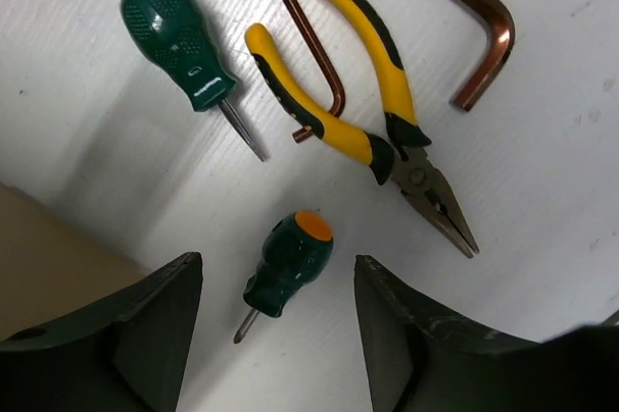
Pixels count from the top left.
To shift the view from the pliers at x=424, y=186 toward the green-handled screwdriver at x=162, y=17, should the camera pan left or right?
left

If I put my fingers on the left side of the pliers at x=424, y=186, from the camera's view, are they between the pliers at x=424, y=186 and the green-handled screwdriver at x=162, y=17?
yes

